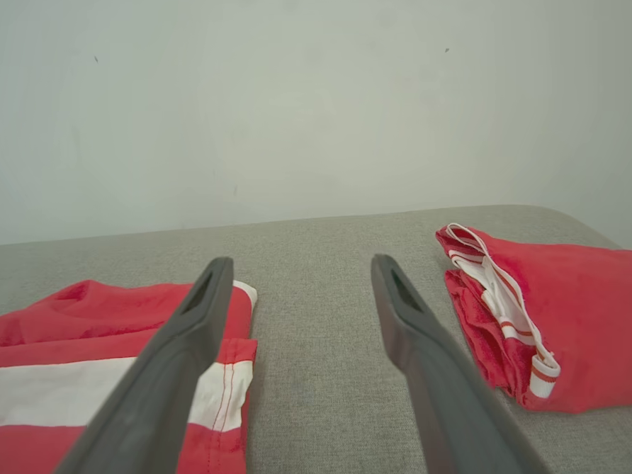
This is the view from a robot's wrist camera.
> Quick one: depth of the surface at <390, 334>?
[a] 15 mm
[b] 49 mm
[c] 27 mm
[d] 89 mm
d
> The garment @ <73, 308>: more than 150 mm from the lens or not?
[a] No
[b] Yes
b
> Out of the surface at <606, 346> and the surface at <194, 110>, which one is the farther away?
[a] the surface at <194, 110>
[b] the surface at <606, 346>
a
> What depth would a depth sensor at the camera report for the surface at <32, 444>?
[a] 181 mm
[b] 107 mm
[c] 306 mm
a
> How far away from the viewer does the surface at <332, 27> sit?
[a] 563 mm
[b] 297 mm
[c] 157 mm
a
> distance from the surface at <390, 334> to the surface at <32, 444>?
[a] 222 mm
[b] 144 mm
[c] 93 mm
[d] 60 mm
a
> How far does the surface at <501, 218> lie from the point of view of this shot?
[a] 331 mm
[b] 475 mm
b
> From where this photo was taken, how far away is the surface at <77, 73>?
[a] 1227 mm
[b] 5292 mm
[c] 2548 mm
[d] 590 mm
d
